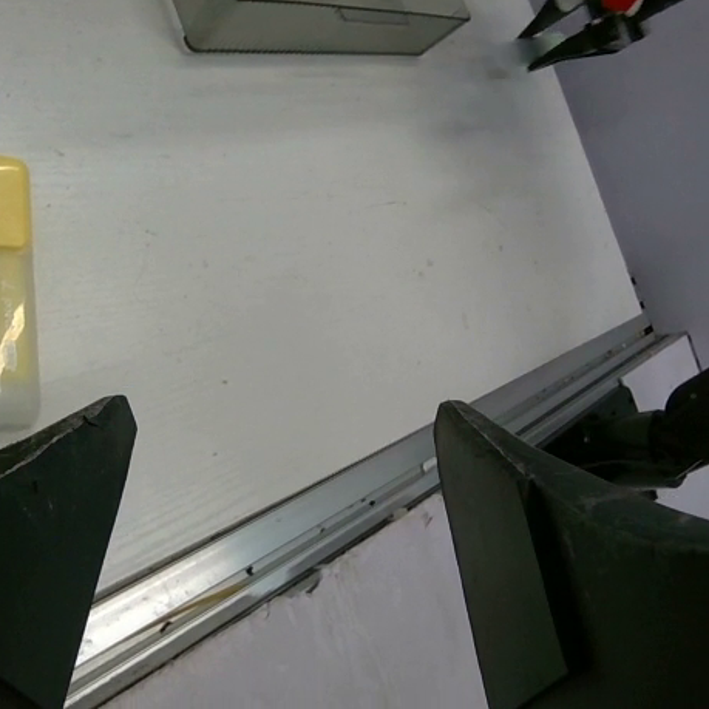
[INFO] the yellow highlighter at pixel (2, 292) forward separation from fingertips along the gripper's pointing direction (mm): 93
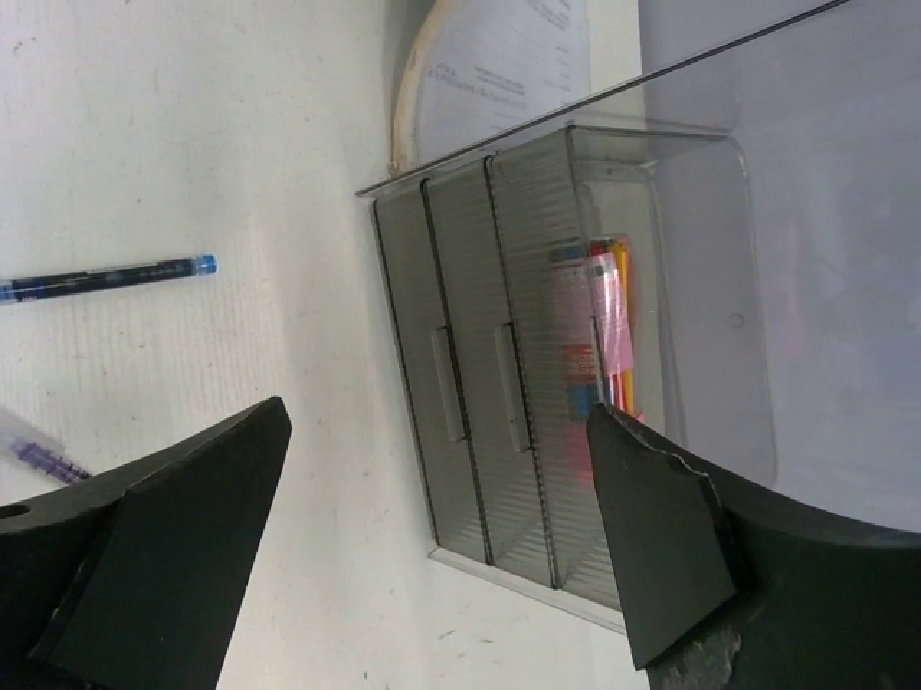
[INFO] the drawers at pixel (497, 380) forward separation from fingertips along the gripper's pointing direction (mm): 113
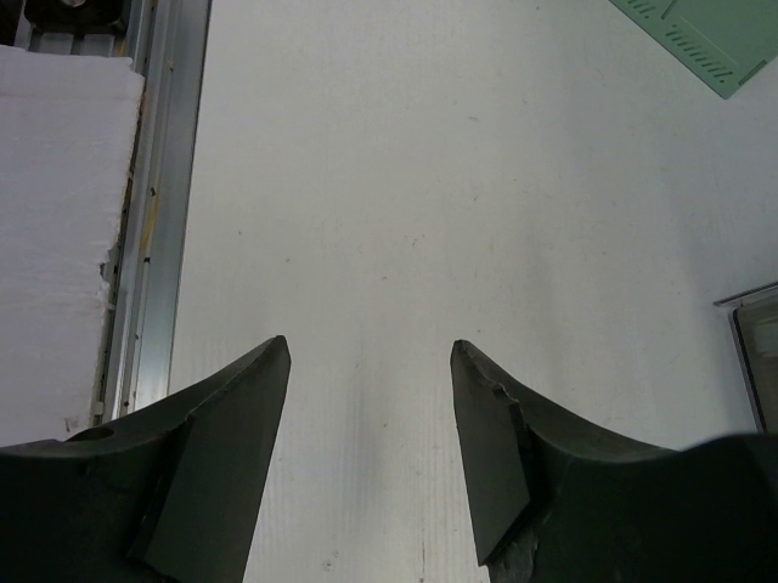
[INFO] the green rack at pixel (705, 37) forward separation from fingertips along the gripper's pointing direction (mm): 305
